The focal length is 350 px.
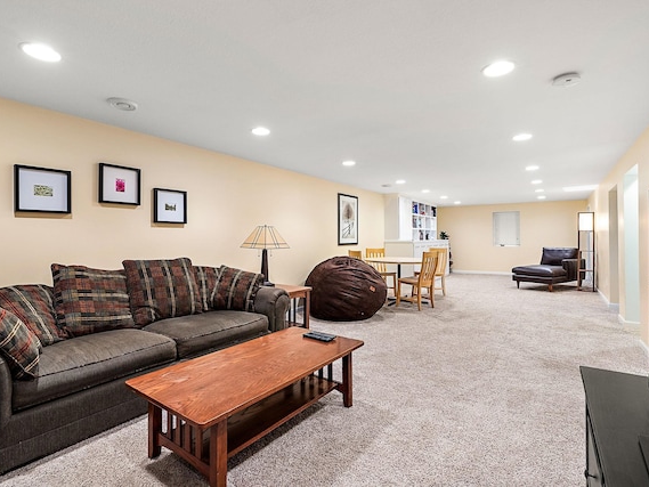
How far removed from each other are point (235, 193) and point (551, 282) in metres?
6.84

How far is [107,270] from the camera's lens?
2915 mm

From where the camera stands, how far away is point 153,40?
184 centimetres

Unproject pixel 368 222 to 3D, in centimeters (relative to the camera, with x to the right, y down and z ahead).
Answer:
(94, -44, 753)

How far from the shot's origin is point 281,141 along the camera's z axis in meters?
3.75

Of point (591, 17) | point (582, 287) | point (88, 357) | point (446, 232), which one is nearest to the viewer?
point (591, 17)

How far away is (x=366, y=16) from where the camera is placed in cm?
166

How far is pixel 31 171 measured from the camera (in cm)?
264

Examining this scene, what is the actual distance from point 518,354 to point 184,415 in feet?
10.6

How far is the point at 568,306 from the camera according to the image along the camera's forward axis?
5.96 metres

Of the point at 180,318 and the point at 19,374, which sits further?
the point at 180,318

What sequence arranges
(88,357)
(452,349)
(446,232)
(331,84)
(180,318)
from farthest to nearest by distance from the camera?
(446,232) > (452,349) > (180,318) > (331,84) > (88,357)

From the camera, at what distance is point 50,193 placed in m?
2.75

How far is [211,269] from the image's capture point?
11.9ft

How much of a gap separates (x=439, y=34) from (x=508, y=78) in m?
0.79

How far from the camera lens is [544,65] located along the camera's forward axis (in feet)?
7.05

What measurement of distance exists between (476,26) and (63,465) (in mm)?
3007

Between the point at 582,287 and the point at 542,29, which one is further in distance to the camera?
the point at 582,287

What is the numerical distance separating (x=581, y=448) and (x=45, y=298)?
11.4 feet

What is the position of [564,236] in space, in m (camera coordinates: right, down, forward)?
(6.73, -0.19, 10.06)

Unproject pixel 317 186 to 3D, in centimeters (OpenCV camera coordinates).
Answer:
(-12, -96, 591)

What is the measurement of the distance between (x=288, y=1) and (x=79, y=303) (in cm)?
238
